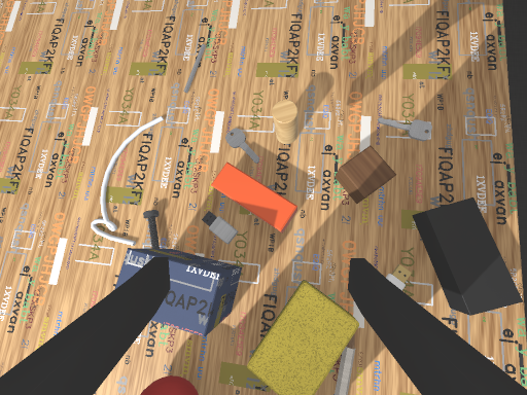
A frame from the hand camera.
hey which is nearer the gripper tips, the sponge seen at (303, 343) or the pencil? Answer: sponge
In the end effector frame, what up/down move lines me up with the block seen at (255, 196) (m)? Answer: up 0.008
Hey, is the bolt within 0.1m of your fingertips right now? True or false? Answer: false
